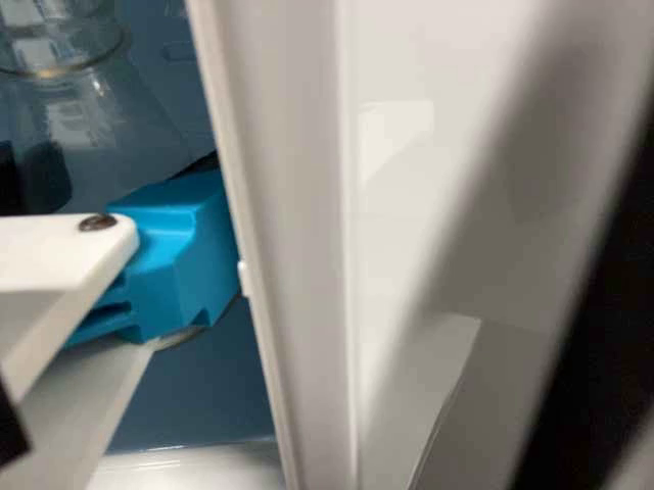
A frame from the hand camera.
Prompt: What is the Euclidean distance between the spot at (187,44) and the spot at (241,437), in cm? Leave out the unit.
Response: 20.7

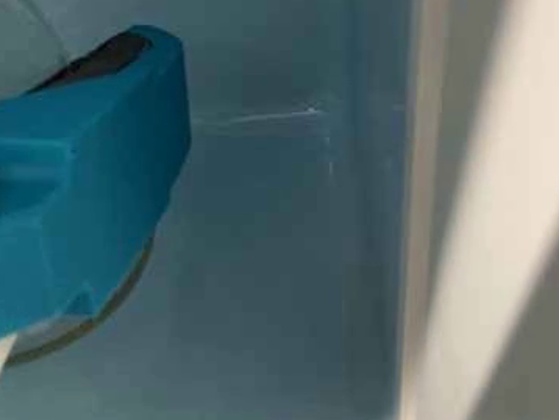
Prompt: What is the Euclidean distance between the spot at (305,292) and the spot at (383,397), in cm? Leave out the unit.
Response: 3.5

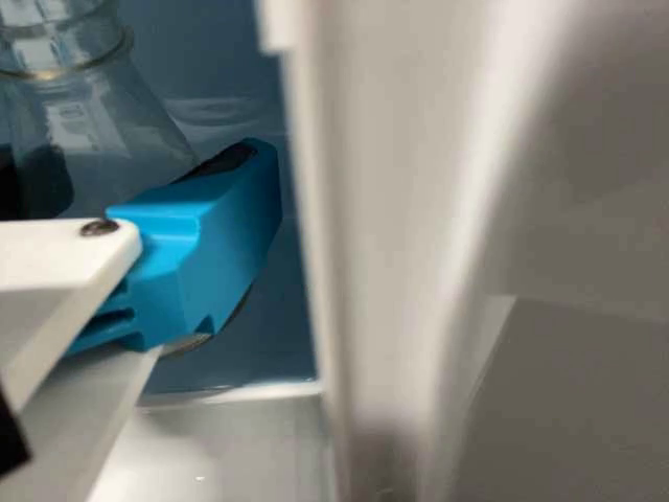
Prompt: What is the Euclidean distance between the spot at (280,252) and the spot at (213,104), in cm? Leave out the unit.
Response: 8.9

